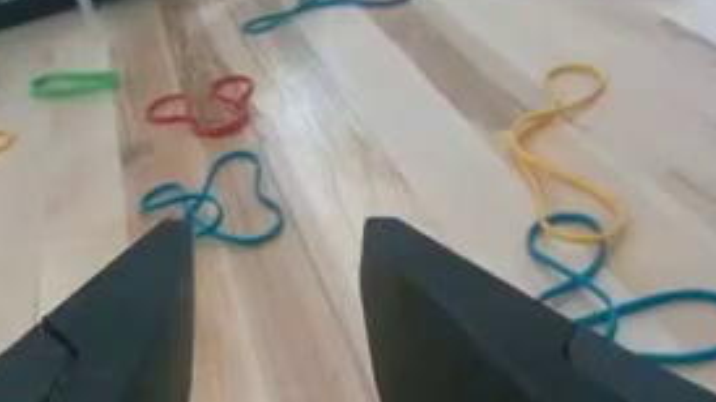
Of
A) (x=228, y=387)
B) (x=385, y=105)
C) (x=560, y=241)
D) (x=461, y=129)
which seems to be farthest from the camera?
(x=385, y=105)

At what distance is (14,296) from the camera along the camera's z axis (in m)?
0.38

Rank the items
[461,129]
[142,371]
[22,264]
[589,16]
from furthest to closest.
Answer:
[589,16]
[461,129]
[22,264]
[142,371]

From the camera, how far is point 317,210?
1.292ft

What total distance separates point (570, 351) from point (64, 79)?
1.800 ft

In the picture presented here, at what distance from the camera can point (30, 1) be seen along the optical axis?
0.68m

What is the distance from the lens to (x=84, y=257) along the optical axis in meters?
0.39

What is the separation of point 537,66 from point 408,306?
393mm

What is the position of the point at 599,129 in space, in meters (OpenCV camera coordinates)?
(0.107, -0.034, 0.409)

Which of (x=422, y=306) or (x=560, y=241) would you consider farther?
(x=560, y=241)

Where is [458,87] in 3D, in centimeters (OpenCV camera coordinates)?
(5.1, -6.1, 46.2)

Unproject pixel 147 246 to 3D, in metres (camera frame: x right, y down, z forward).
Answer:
(-0.024, 0.005, 0.093)

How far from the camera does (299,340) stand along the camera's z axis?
1.073 ft

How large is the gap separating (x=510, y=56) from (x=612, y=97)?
7.1 centimetres

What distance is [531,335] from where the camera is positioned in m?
0.08

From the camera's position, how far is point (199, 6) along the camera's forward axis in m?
0.63

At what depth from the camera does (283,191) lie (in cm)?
41.1

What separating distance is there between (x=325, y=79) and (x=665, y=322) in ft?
0.81

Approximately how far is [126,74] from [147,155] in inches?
4.75

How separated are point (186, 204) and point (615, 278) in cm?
19.5

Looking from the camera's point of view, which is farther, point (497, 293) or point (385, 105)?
point (385, 105)

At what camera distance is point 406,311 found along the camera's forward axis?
3.66 inches
